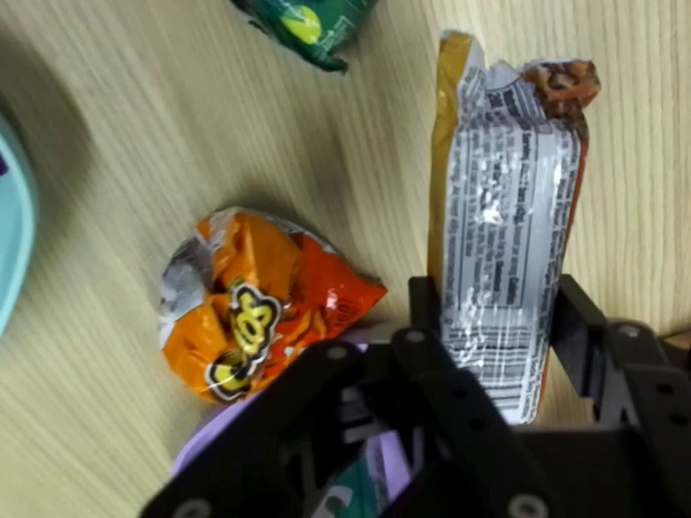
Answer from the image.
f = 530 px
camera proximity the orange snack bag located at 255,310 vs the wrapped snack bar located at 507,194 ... The wrapped snack bar
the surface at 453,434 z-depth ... 8.5 centimeters
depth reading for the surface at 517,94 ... 14.0 centimeters
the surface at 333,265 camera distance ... 25.7 centimeters
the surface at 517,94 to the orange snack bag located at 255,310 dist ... 12.7 centimeters
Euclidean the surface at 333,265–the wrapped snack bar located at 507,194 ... 13.2 centimeters
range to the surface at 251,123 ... 23.4 centimeters
